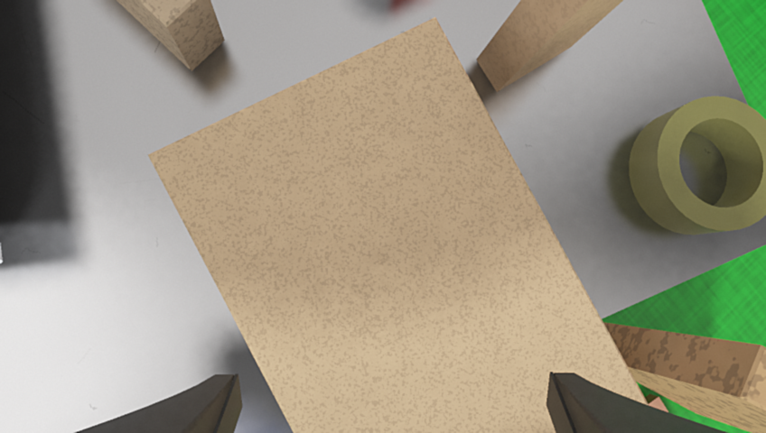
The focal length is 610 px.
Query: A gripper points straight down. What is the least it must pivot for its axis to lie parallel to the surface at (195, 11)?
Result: About 0°.
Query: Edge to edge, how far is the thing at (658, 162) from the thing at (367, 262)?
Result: About 0.05 m.
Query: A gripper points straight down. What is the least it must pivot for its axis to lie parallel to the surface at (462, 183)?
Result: About 90°.
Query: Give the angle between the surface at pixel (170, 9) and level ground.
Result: About 0°.
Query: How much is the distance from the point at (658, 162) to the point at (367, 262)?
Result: About 0.11 m.
